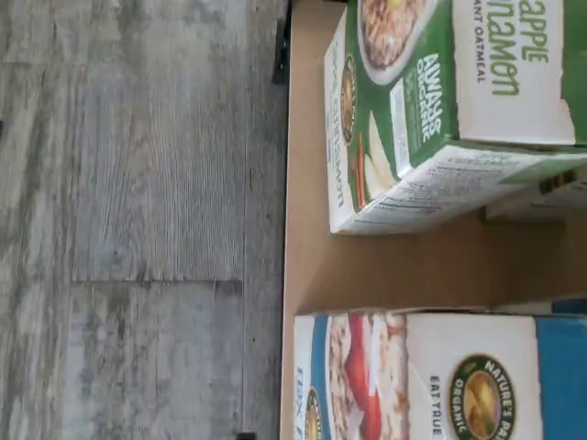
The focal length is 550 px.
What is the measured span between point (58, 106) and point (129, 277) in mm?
153

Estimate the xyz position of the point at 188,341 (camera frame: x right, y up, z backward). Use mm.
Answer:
(-88, -87, -433)

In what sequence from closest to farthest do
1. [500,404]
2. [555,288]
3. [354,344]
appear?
[500,404], [354,344], [555,288]

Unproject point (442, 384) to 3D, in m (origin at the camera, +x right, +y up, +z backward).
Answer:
(0.042, -0.046, -0.166)

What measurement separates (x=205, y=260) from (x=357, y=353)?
0.840 ft

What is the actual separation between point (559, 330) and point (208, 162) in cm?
33.8

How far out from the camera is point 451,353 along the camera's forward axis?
0.169m

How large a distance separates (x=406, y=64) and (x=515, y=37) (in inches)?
1.58

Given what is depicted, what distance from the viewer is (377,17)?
0.830ft

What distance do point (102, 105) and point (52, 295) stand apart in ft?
0.519

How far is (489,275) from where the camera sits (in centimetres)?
38.4

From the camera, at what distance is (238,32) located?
0.484 m

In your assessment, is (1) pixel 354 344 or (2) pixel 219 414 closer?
(1) pixel 354 344

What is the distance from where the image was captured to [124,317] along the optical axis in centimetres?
43.1

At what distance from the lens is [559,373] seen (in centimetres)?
17.2

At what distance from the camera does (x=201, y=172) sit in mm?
458

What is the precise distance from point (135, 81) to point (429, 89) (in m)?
0.338

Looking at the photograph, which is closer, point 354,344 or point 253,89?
point 354,344

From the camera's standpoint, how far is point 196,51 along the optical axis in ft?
1.563

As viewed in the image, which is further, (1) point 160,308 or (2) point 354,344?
(1) point 160,308

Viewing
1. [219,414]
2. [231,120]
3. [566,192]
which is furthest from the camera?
[231,120]

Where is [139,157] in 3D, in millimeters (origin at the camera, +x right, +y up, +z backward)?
(-132, 60, -455)

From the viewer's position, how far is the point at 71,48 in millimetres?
466
